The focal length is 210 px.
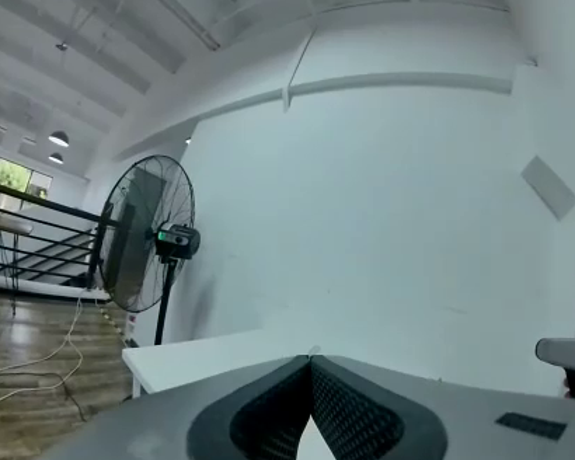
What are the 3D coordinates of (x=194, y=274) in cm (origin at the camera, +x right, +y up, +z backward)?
(-56.2, -25.6, -120.6)

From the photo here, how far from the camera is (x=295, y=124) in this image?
1.146 meters

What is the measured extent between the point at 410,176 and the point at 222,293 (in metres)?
1.033

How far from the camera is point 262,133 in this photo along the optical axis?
1258 mm

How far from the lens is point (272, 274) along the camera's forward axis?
935 mm

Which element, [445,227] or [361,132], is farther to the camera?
[361,132]

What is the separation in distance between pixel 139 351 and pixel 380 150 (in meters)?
1.086

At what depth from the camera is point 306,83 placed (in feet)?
3.729

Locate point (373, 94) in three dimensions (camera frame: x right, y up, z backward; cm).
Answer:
(42.6, 70.6, -95.4)

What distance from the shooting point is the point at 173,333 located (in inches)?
46.43

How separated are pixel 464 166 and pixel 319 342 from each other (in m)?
0.899

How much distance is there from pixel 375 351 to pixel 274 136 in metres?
1.186

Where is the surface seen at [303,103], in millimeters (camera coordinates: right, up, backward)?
(85, 754, -1172)

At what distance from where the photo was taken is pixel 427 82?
817 millimetres

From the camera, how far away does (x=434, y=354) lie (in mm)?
532

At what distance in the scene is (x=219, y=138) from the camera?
149.4cm

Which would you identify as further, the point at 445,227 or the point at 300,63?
the point at 300,63

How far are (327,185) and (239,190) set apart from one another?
1.748 feet

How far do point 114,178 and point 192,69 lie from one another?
6.957ft

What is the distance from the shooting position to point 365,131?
915mm

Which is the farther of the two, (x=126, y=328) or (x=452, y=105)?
(x=126, y=328)

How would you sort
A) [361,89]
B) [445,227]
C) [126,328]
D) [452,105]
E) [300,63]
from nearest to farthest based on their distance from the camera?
[445,227]
[452,105]
[361,89]
[300,63]
[126,328]

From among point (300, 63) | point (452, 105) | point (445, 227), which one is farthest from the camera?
point (300, 63)
